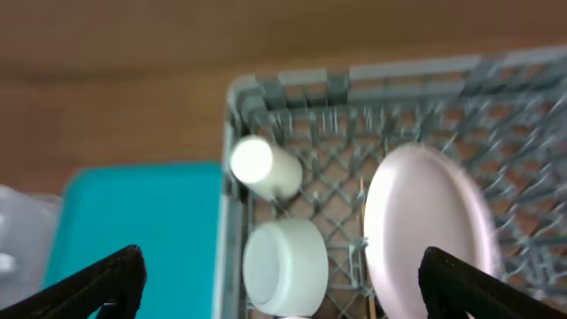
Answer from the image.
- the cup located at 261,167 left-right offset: Left: 0.024 m.
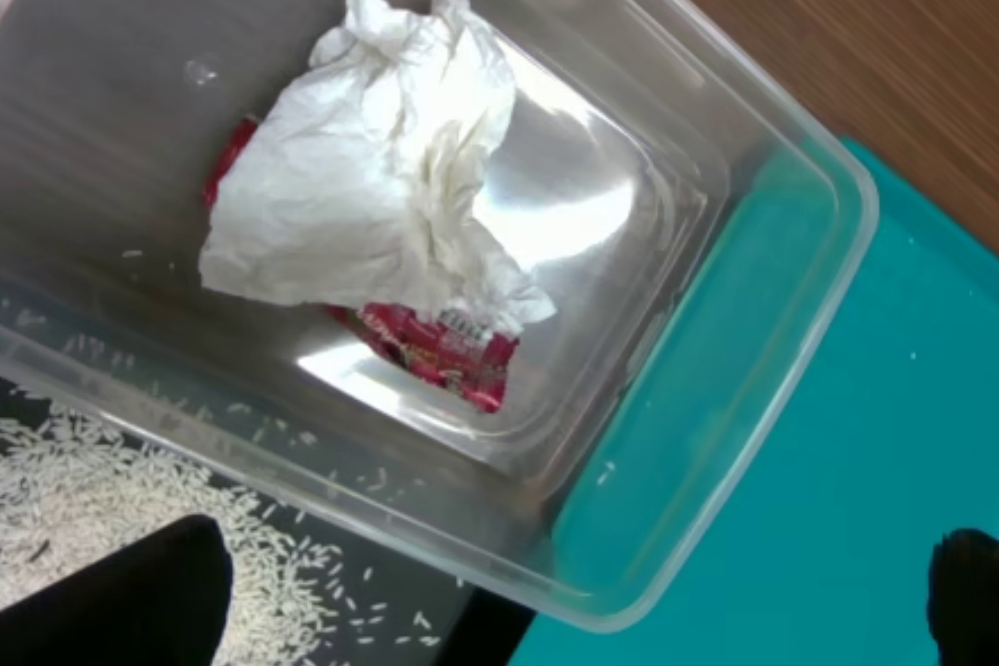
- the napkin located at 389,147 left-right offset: Left: 0.069 m.
